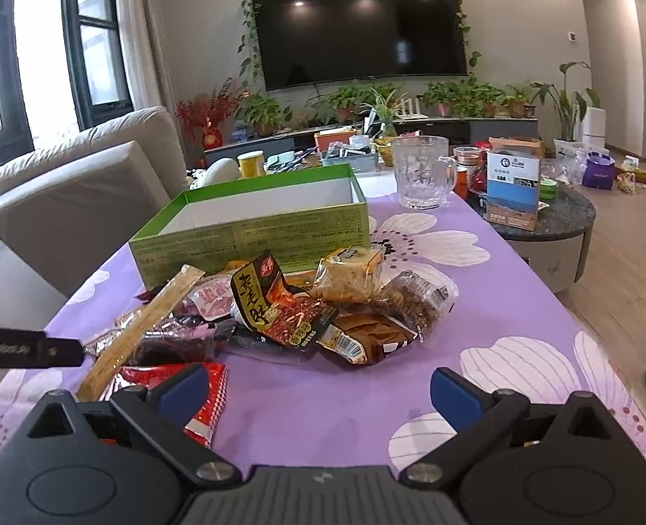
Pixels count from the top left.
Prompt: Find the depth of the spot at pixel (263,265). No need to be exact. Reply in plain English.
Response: The range from the camera to the spot at pixel (263,265) is 27 centimeters.

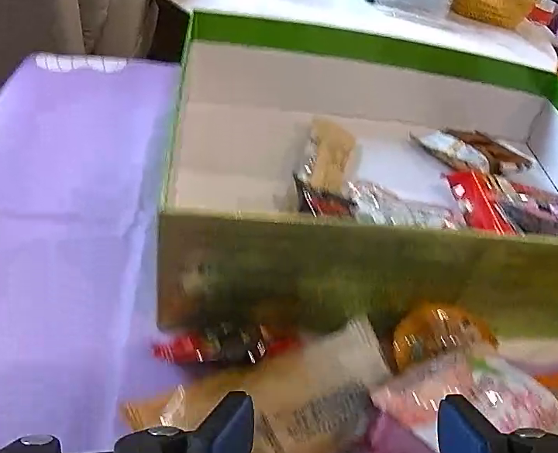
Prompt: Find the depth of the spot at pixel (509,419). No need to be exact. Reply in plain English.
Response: The range from the camera to the spot at pixel (509,419) is 19 centimeters.

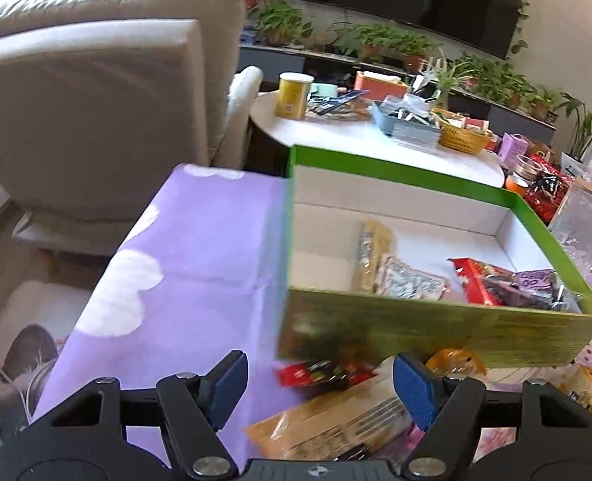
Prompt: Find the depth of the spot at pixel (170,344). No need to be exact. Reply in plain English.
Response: The range from the camera to the spot at pixel (170,344) is 23 centimeters.

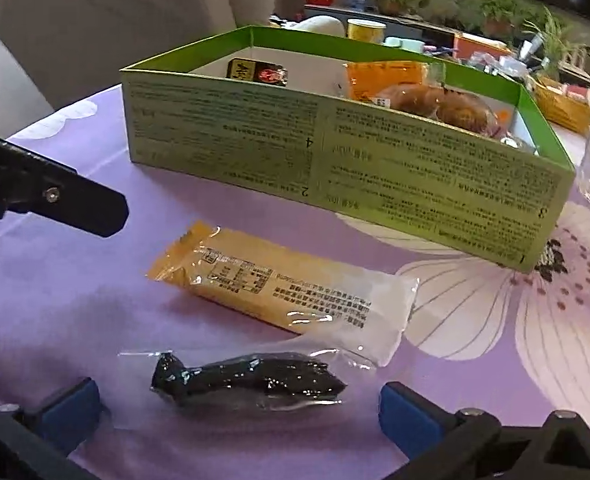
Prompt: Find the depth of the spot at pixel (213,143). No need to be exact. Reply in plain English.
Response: The range from the camera to the spot at pixel (213,143) is 25 centimeters.

